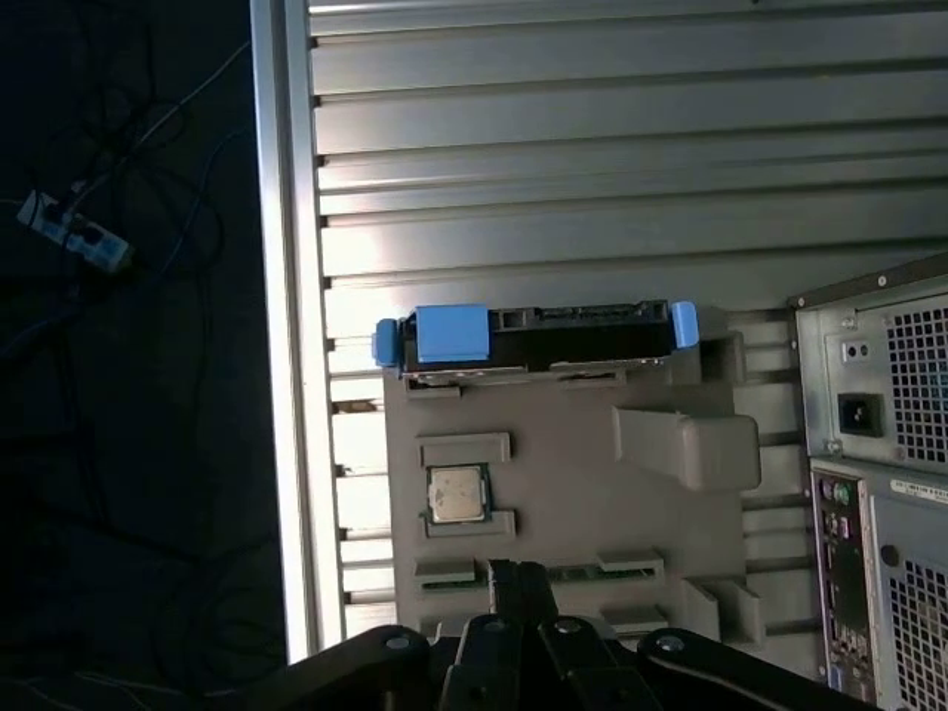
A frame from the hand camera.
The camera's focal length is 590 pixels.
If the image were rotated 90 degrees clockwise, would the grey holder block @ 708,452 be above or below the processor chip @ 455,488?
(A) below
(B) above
A
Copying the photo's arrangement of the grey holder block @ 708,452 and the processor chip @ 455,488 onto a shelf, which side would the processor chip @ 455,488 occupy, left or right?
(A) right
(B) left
B
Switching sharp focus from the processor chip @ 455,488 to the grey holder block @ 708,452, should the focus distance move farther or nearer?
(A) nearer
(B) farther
A
